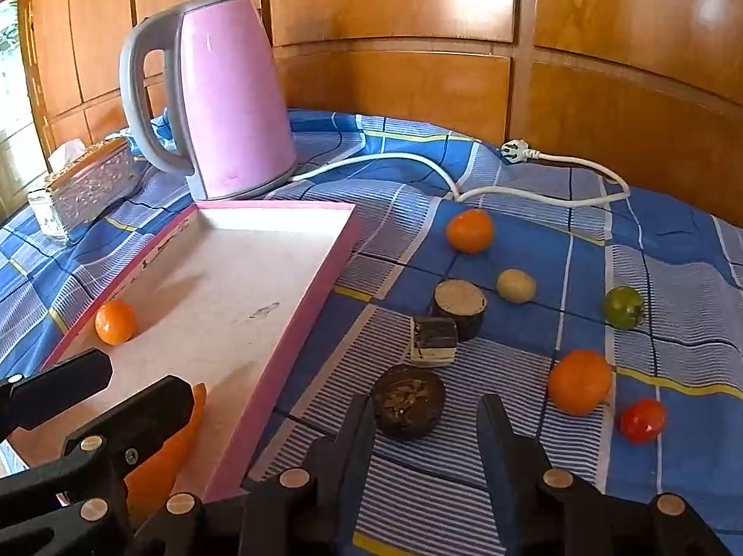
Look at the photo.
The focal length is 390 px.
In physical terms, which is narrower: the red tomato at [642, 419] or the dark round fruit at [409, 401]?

The red tomato.

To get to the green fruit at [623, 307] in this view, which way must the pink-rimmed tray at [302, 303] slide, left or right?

Right.

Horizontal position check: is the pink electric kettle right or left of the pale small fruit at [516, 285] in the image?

Left.

